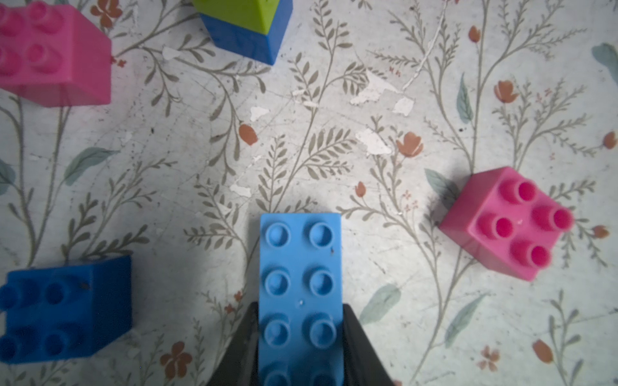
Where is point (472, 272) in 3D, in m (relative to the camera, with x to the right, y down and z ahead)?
(0.078, 0.036, 0.103)

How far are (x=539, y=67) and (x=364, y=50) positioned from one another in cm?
9.2

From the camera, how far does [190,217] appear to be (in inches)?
4.02

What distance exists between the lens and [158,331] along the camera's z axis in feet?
0.32

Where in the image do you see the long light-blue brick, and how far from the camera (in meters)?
(301, 293), 0.080 meters

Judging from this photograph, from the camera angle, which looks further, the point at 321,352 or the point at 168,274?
the point at 168,274

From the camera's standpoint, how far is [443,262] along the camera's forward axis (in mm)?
103

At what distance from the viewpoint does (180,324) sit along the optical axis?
98 mm

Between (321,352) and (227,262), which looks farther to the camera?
(227,262)

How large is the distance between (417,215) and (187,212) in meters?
0.11

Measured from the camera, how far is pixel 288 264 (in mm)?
81

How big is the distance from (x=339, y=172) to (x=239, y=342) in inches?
2.97

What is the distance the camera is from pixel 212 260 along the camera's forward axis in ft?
0.33

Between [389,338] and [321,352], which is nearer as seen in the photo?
[321,352]

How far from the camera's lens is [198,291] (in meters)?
0.10

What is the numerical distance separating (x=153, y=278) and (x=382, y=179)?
116 millimetres

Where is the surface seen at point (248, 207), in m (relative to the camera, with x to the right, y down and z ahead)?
(-0.029, 0.007, 0.103)

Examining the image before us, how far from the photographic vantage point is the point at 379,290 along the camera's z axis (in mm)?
101
